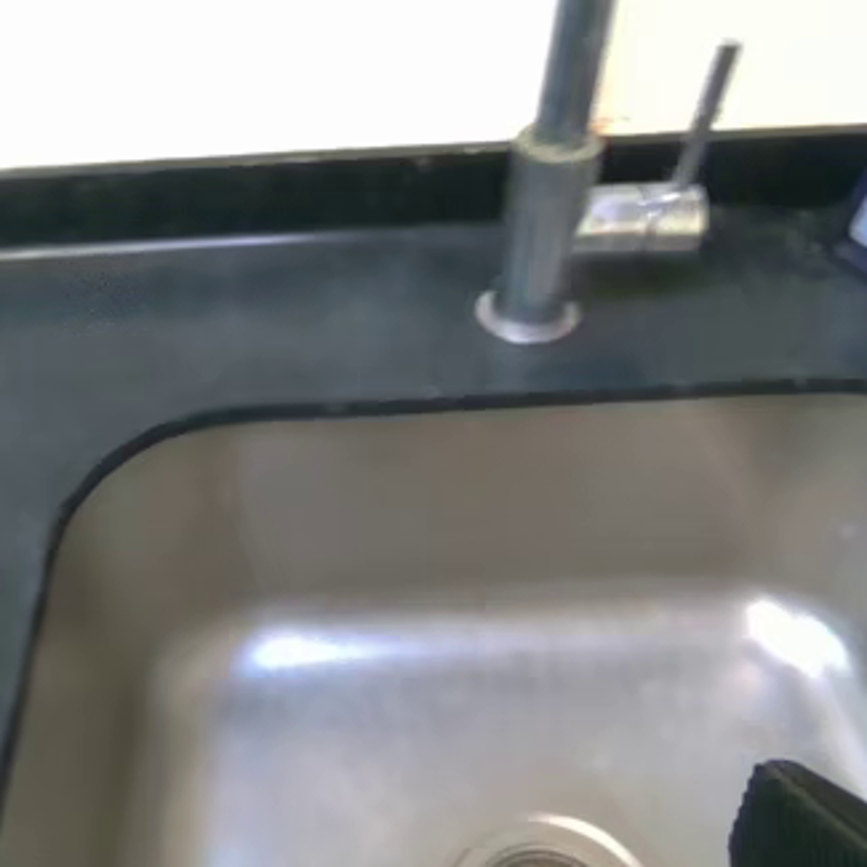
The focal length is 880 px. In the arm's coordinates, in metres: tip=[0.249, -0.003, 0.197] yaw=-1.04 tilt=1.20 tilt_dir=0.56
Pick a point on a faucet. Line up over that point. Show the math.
Faucet: at (556, 180)
Going straight down, the gripper lands: below the image
Gap right in the image ≈ 0.091 m
Gap up in the image ≈ 0.305 m
Image right, in the arm's axes = (cos(yaw), sin(yaw)) = (cos(-1.04), sin(-1.04)) = (0.506, -0.862)
Image up, in the arm's axes = (-sin(yaw), cos(yaw)) = (0.862, 0.506)
Move = gap right × image right + gap up × image up = 0.091 × (0.506, -0.862) + 0.305 × (0.862, 0.506) = (0.309, 0.076) m
Goal = tip + move = (0.249, -0.003) + (0.309, 0.076) = (0.558, 0.073) m
Distance to move = √(0.309² + 0.076²) = 0.318 m
Lined up before moving (within 0.02 m)? 0.318 ≥ 0.02, so no
